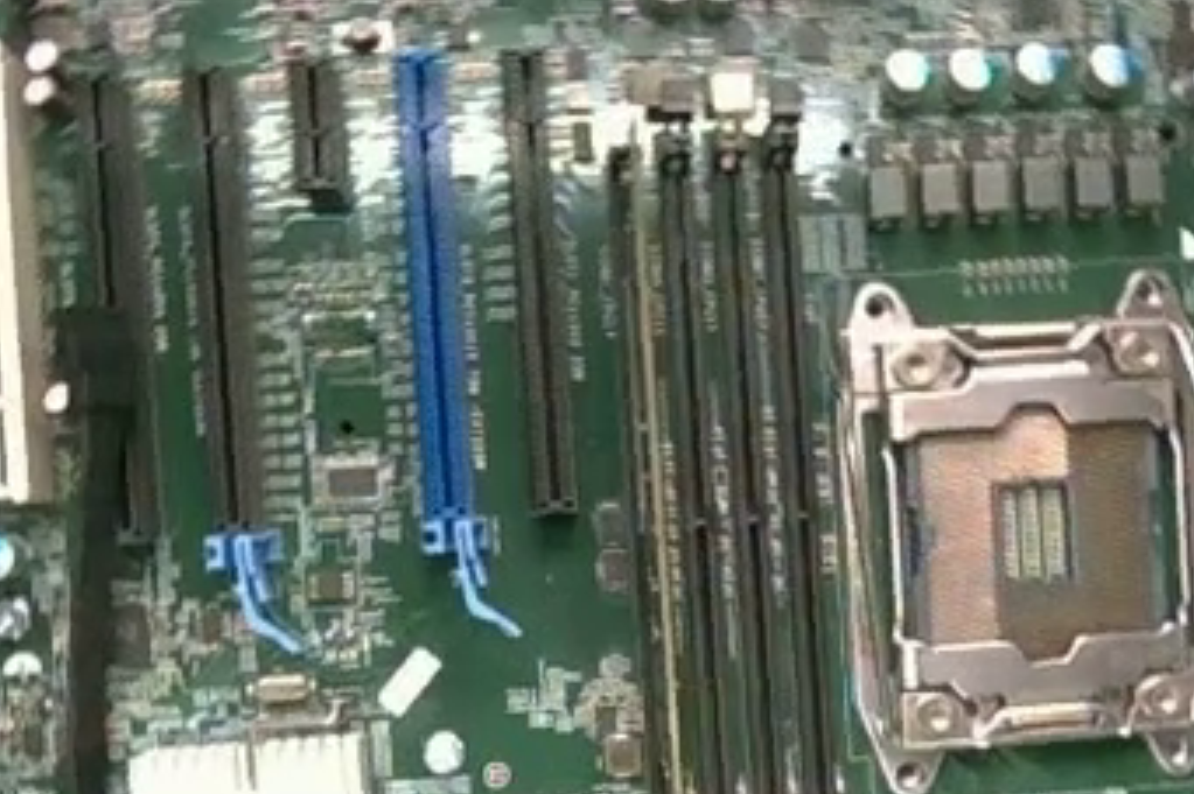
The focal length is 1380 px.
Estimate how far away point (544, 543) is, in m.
0.275
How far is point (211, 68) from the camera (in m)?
0.263
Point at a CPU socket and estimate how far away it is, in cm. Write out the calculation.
Pixel: (1027, 459)
Endpoints: (1017, 327), (1048, 742)
Size in pixels = sqrt((1048 - 1017)**2 + (742 - 327)**2) = 416 px
Real size ~ 8.3 cm
Distance from the camera = focal length * real size / size in pixels = 1380 * 8.3 / 416 = 27.5 cm
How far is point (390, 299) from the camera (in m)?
0.274
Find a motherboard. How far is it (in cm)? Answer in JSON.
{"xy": [733, 292], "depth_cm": 27.3}
